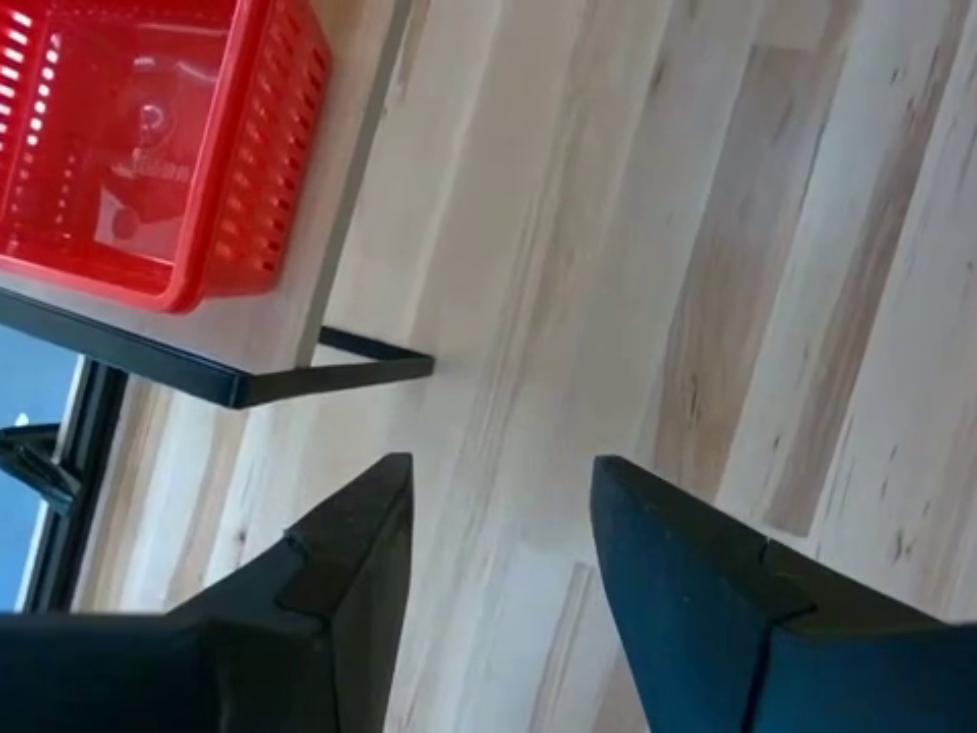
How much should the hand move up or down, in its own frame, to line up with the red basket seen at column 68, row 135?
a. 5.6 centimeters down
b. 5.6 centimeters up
b.
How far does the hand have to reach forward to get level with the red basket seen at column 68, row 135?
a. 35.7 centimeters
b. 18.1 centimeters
b.
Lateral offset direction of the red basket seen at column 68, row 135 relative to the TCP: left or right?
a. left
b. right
a.
